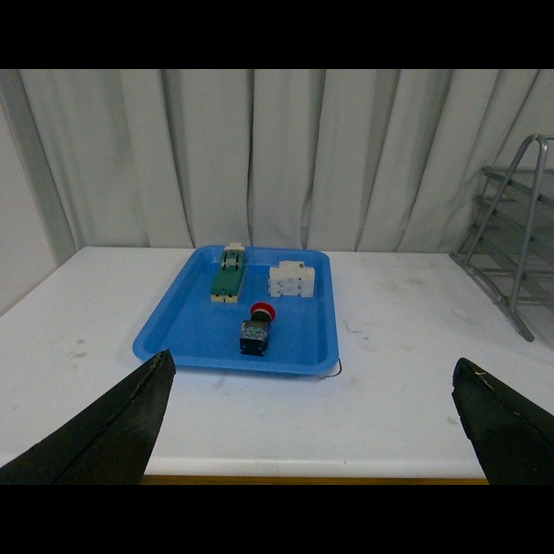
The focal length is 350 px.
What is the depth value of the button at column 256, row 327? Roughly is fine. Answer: 18 inches.
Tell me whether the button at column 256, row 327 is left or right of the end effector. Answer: Left.
